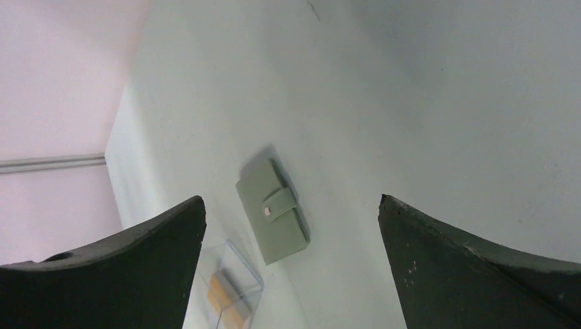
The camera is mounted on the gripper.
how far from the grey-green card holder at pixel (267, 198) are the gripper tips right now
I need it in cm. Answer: 18 centimetres
